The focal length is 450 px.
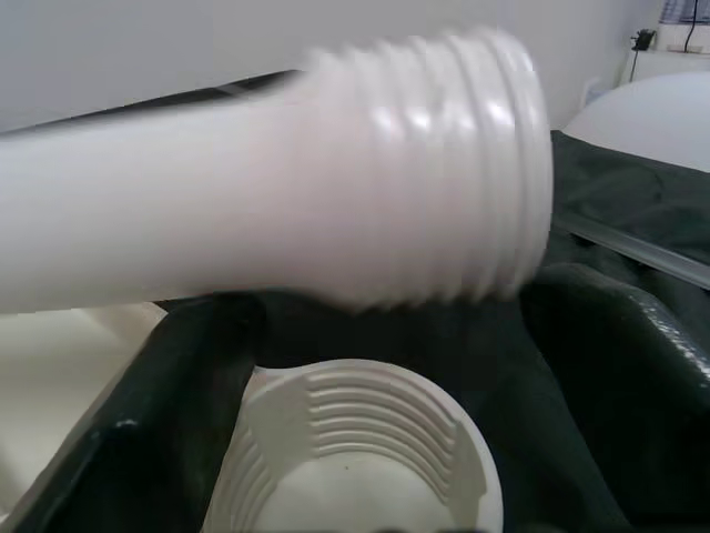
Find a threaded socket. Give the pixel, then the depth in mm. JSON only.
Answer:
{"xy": [355, 445], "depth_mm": 121}

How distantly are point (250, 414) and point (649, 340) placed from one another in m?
0.082

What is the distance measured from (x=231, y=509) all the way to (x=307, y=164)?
83 millimetres

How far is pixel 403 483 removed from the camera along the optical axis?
0.117m

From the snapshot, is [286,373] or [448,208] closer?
[448,208]

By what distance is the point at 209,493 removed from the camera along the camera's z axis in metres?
0.071

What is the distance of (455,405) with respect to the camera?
0.107 meters

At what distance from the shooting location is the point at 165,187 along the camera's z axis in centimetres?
7.0

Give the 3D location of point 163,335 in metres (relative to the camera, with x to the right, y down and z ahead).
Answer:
(-0.030, 0.012, 0.070)

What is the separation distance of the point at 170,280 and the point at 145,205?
0.014 meters

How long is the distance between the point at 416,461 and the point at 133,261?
8.6 centimetres

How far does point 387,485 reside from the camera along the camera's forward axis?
4.63 inches

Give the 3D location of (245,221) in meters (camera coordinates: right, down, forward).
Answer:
(-0.017, -0.006, 0.071)

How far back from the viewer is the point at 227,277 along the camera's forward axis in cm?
7.8

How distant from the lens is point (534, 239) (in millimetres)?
72

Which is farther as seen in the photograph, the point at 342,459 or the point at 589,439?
the point at 342,459

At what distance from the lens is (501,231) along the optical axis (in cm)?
6.9
